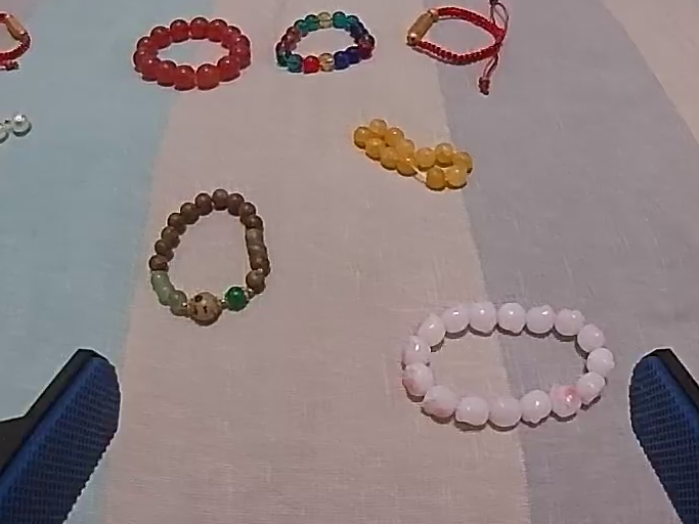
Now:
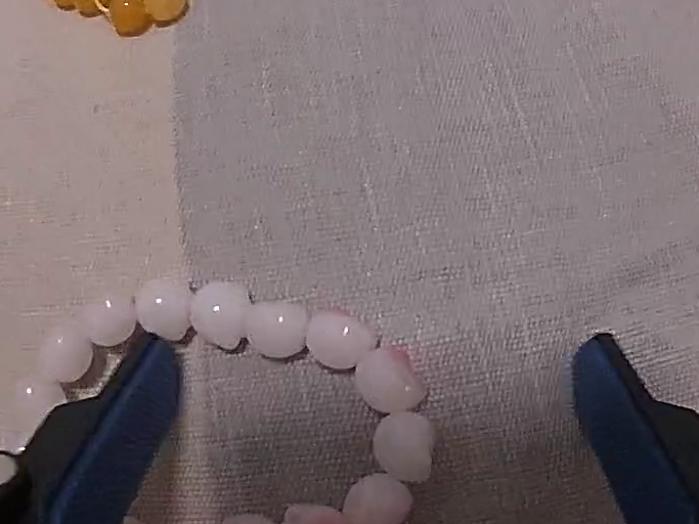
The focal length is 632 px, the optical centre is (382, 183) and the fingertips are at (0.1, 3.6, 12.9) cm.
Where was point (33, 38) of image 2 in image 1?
[369, 178]
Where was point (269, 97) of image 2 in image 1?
[515, 223]
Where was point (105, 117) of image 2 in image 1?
[430, 224]
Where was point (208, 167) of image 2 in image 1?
[492, 252]
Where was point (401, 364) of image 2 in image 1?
[599, 330]
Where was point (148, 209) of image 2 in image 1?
[463, 267]
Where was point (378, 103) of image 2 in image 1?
[564, 232]
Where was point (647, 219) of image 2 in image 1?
[683, 290]
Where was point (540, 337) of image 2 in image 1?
[644, 330]
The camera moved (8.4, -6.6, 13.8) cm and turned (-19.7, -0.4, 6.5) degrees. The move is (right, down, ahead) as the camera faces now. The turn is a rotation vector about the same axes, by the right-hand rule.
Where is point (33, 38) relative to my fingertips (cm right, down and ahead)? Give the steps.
Match in image 1: (369, 178)
Lens distortion: too large to triangulate
Estimated depth ≈ 14.8 cm
Right of the camera ≈ -9.4 cm
Down from the camera ≈ -3.9 cm
From the fingertips = (right, down, depth) - fingertips = (-9.4, -3.9, 14.8) - (0.1, 3.6, 12.9) = (-9.5, -7.5, 1.9) cm
Between the fingers? no
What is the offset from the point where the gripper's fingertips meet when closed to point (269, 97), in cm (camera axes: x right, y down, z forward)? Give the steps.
Match in image 1: (515, 223)
Lens distortion: small
Corrected for the turn = (515, 223) rotated by (19.7, 0.4, -6.5) degrees = (517, -16)
Shift in x = 517 - 269 = 248 px
Pixels from centre = 517 - 382 = 135 px
Depth = (focal length · move right - pixels from centre · move ahead) / shift = (632 · 8.4 - 135 · 13.8) / 248 = (5308.8 - 1863) / 248 = 3445.8 / 248 = 13.9 cm
Right of the camera = (x - centre x) · depth / focal length = (269 - 382) · 13.9 / 632 = -2.5 cm
Down from the camera = (y - centre y) · depth / focal length = (97 - 183) · 13.9 / 632 = -1.9 cm
From the fingertips = (right, down, depth) - fingertips = (-2.5, -1.9, 13.9) - (0.1, 3.6, 12.9) = (-2.6, -5.5, 1.0) cm
Between the fingers? no
